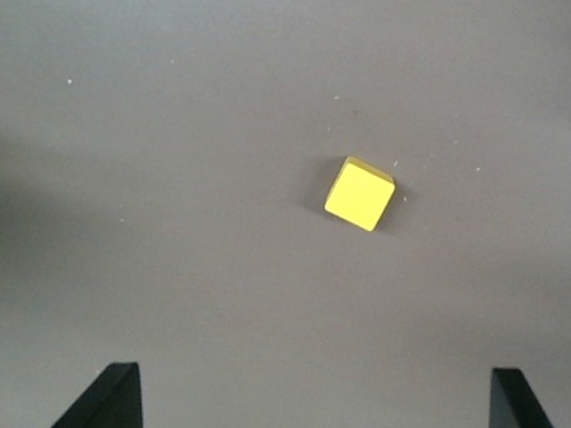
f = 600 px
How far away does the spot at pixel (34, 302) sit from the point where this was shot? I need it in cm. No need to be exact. Approximately 68 cm.
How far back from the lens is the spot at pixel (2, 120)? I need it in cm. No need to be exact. Approximately 63 cm.
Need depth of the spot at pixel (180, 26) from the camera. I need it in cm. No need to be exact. Approximately 58 cm.
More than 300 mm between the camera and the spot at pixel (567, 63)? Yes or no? Yes.
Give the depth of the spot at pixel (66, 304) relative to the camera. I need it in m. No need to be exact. Approximately 0.67 m.
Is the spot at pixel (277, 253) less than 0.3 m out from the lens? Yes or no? No.
